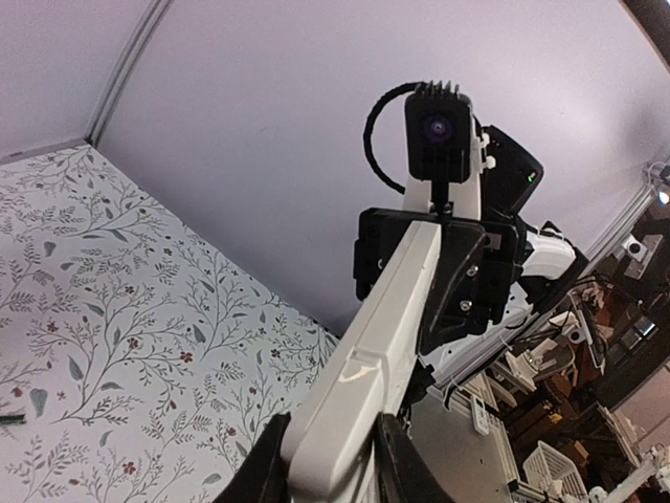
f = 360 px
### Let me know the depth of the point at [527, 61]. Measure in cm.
53.7

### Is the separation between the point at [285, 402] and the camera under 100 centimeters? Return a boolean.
True

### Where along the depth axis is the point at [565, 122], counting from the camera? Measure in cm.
56.5

